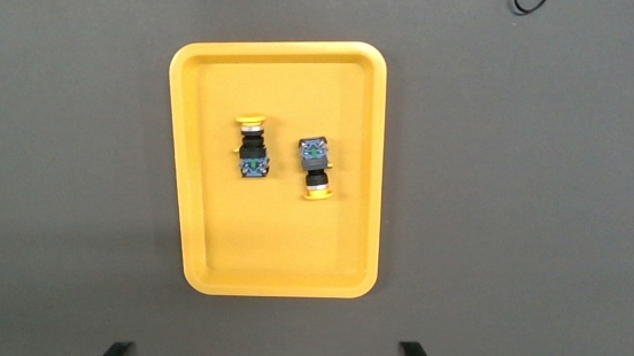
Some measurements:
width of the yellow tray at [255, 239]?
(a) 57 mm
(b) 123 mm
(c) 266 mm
c
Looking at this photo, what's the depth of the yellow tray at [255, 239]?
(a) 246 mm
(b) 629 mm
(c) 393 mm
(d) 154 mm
b
